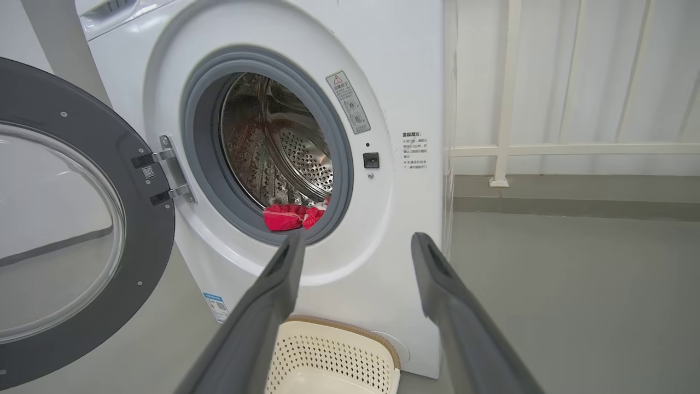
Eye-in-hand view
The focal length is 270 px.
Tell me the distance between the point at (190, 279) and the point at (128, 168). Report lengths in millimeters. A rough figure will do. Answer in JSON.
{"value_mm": 679}
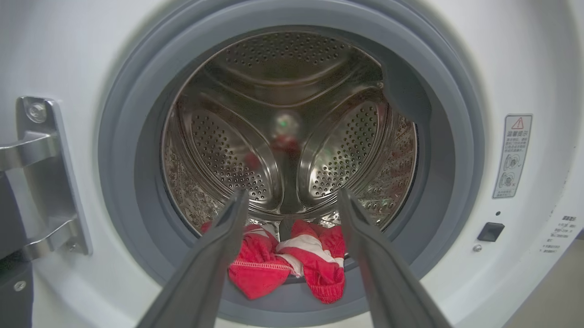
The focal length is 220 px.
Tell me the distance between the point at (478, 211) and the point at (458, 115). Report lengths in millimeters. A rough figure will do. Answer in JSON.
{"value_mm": 107}
